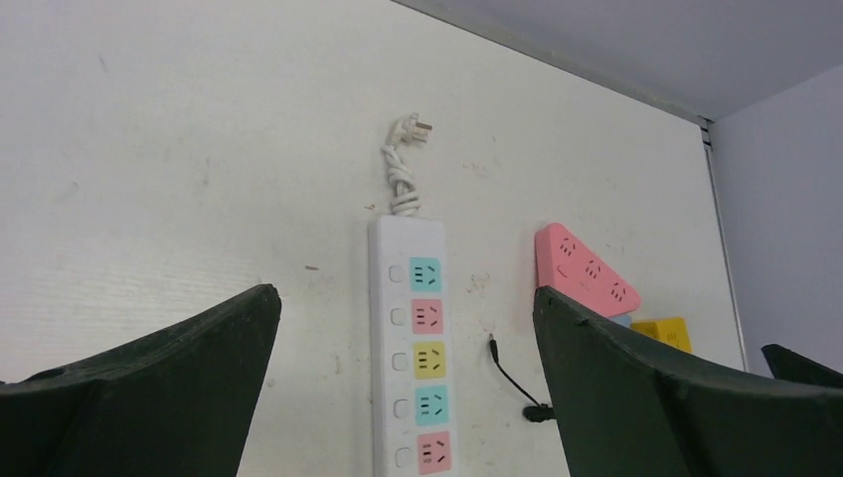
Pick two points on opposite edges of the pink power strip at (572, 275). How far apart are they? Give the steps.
Physical size ≈ 13.0 cm
Endpoints: (535, 242), (617, 314)
Size in the image = √((617 − 535)² + (314 − 242)²) = 109 px
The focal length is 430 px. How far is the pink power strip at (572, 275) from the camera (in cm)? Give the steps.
Distance = focal length × physical size / size in the image = 430 × 13.0 / 109 = 51.3 cm
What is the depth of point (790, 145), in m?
0.741
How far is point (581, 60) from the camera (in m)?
0.689
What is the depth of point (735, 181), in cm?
81.4
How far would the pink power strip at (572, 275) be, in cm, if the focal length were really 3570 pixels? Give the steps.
Distance = focal length × physical size / size in the image = 3570 × 13.0 / 109 = 425.8 cm
